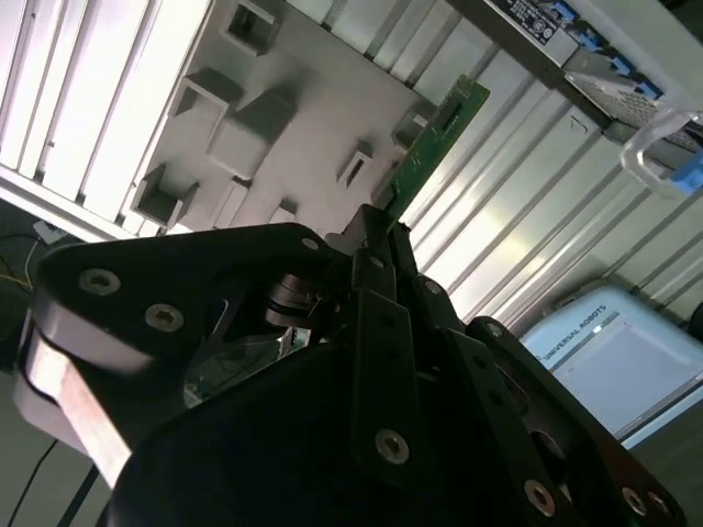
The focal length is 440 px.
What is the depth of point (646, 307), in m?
0.430
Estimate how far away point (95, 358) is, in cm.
6.7
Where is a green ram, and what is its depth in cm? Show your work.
Location: (436, 137)
Edge pixels: (384, 210), (477, 83)
Span in the image = √((477 − 384)² + (210 − 83)²) = 157 px
Actual span ≈ 5.4 cm
Distance from the camera = focal length × actual span / span in the image = 440 × 5.4 / 157 = 15.1 cm
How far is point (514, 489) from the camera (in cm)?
6.4
